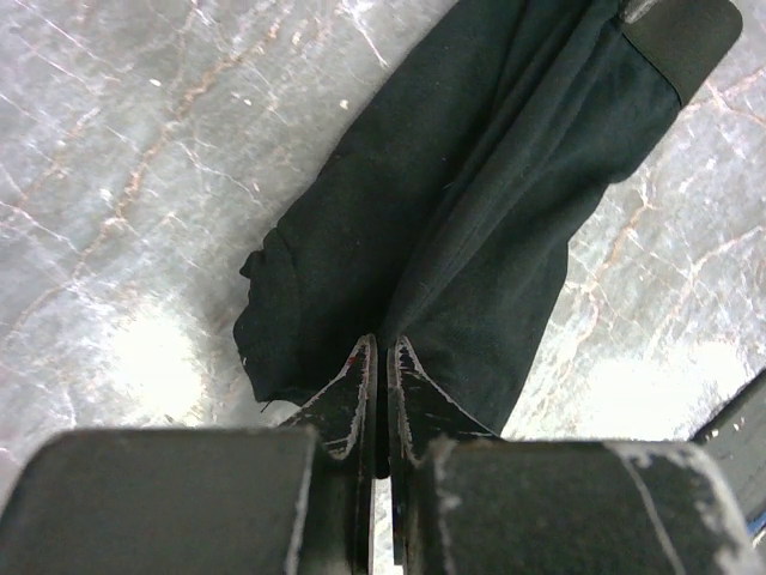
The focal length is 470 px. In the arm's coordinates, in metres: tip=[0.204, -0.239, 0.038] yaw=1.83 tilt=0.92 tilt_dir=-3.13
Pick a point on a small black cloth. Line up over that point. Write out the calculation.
Small black cloth: at (435, 224)
Where the gripper would land: (361, 338)
Offset right in the image ~ 0.024 m
Offset up in the image ~ 0.041 m
Image right, in the arm's axes = (cos(yaw), sin(yaw)) = (cos(1.83), sin(1.83)) = (-0.256, 0.967)
Image up, in the arm's axes = (-sin(yaw), cos(yaw)) = (-0.967, -0.256)
Move = offset right * image right + offset up * image up = 0.024 * (-0.256, 0.967) + 0.041 * (-0.967, -0.256) = (-0.046, 0.013) m
Target = tip + move = (0.204, -0.239) + (-0.046, 0.013) = (0.158, -0.226) m
Distance to move = sqrt((-0.046)**2 + 0.013**2) = 0.048 m
Lined up before the move (within 0.02 m)? 0.048 >= 0.02, so no
